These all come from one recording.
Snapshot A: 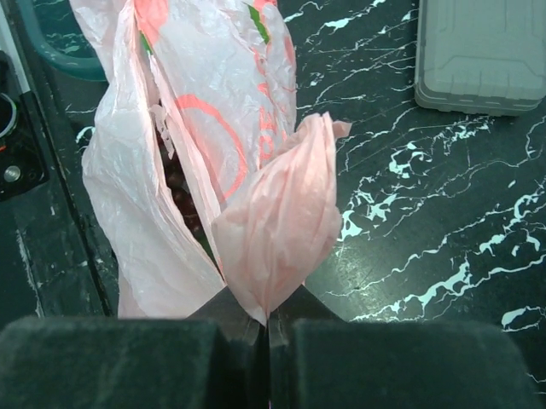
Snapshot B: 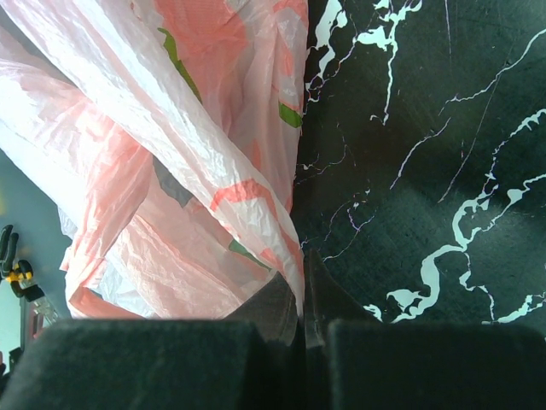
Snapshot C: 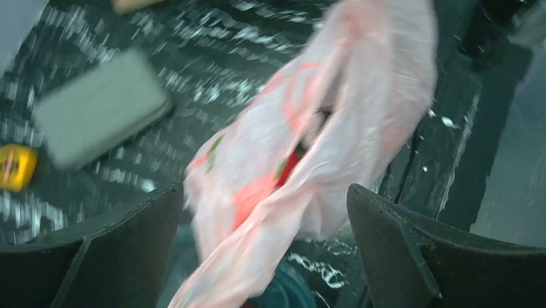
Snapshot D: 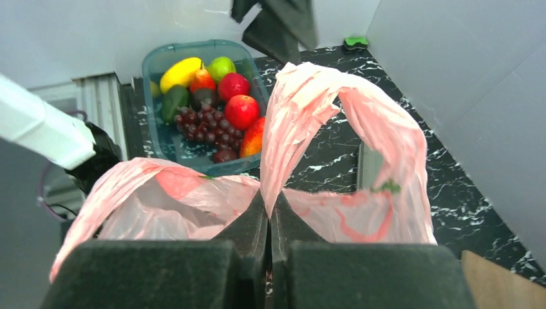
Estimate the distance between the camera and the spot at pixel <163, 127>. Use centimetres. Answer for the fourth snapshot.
58.1
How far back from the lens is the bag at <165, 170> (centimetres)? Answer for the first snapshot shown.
22.7
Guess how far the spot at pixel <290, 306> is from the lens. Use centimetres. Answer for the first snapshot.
8.7
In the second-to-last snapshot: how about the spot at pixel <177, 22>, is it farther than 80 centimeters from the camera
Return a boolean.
False
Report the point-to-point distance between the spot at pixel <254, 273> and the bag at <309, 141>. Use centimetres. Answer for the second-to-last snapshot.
13.1
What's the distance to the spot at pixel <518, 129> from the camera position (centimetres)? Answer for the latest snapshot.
54.9
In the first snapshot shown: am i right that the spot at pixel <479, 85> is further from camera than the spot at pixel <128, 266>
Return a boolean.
True
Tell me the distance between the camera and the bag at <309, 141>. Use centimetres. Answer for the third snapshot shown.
27.2
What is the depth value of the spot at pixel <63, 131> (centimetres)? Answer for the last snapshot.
37.3
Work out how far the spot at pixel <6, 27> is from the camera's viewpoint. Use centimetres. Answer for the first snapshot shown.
48.7
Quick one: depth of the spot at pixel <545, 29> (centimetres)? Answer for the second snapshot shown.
15.1
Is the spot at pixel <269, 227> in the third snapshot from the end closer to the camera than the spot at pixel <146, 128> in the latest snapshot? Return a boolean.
True
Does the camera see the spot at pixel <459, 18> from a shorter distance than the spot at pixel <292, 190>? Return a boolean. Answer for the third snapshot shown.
False
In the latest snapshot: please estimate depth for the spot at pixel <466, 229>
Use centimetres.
59.5
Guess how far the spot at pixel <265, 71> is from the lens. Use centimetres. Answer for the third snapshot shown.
49.2
